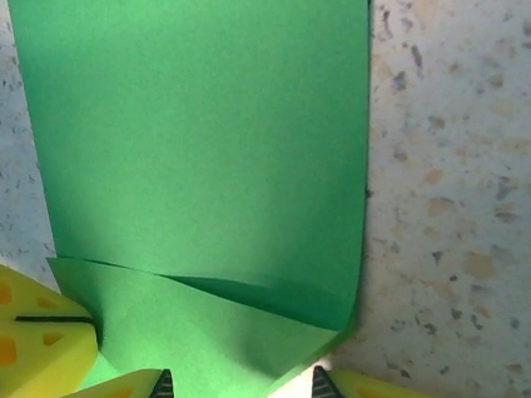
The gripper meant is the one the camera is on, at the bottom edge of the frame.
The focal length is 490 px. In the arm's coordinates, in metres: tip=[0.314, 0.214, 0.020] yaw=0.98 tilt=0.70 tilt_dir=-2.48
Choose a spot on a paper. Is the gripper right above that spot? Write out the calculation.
Paper: at (209, 357)
Where the gripper would land: (274, 369)
Offset right in the picture ≈ -0.017 m
Offset up in the picture ≈ -0.004 m
Picture right, in the arm's axes = (cos(yaw), sin(yaw)) = (cos(0.98), sin(0.98)) = (0.557, 0.830)
Picture up, in the arm's axes = (-sin(yaw), cos(yaw)) = (-0.830, 0.557)
Move = offset right × picture right + offset up × picture up = -0.017 × (0.557, 0.830) + (-0.004) × (-0.830, 0.557) = (-0.006, -0.016) m
Goal = tip + move = (0.314, 0.214) + (-0.006, -0.016) = (0.308, 0.198) m
Distance to move = √((-0.006)² + (-0.016)²) = 0.017 m
Lined up (within 0.02 m)? 0.017 < 0.02, so yes
